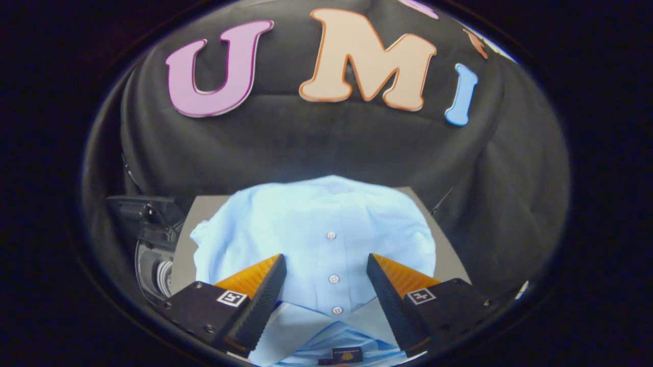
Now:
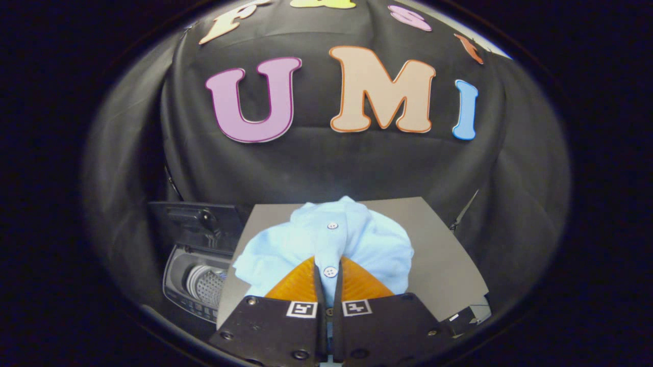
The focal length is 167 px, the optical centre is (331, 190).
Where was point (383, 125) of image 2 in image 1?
[367, 96]
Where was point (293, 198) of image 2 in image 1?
[255, 179]
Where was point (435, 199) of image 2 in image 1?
[418, 183]
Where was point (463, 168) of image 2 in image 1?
[451, 155]
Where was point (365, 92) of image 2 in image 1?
[349, 56]
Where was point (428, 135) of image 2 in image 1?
[418, 114]
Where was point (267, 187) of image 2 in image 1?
[223, 170]
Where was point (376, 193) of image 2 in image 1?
[353, 174]
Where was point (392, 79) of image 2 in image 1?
[384, 48]
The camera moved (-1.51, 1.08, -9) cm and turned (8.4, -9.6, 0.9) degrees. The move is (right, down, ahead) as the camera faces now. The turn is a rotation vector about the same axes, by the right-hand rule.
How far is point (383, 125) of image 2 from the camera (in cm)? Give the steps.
In image 1: (367, 96)
Lens distortion: too large to triangulate
Depth by eye: about 41.6 cm
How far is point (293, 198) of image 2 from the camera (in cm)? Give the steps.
In image 1: (255, 179)
Lens distortion: small
Corrected for the turn = (255, 179) rotated by (-8.4, 9.6, -0.9) degrees = (287, 204)
Shift in x = 287 - 293 = -6 px, too small to triangulate
Depth by eye: about 55.8 cm
